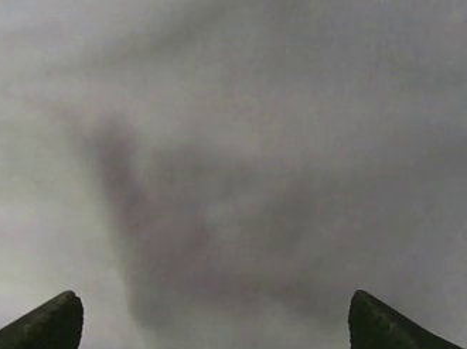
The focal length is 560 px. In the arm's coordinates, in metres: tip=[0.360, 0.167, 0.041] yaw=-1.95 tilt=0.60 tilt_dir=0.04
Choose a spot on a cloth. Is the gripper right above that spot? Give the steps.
Cloth: pixel (210, 112)
Going straight down, the gripper lands at: (238, 265)
Offset right in the picture ≈ -0.008 m
Offset up in the picture ≈ 0.047 m
Picture right, in the arm's axes = (cos(yaw), sin(yaw)) = (cos(-1.95), sin(-1.95)) = (-0.370, -0.929)
Picture up, in the arm's axes = (-sin(yaw), cos(yaw)) = (0.929, -0.370)
Move = offset right * picture right + offset up * picture up = -0.008 * (-0.370, -0.929) + 0.047 * (0.929, -0.370) = (0.047, -0.010) m
Goal = tip + move = (0.360, 0.167) + (0.047, -0.010) = (0.407, 0.157) m
Distance to move = sqrt(0.047^2 + (-0.010)^2) = 0.048 m
Lined up (within 0.02 m)? 0.048 >= 0.02, so no
